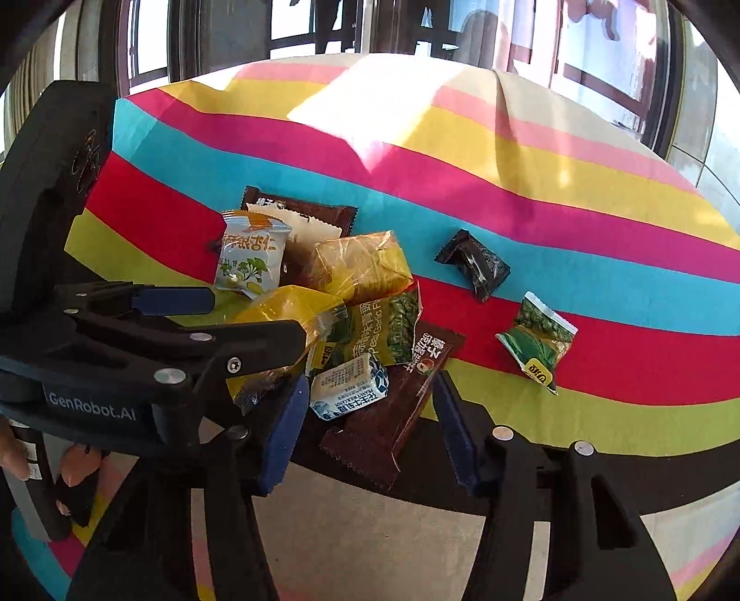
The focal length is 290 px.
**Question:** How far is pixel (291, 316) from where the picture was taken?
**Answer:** approximately 13.1 cm

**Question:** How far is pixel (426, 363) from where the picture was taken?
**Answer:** approximately 14.1 cm

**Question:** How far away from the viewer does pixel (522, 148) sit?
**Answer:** approximately 18.5 cm

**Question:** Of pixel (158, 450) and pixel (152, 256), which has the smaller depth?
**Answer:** pixel (158, 450)

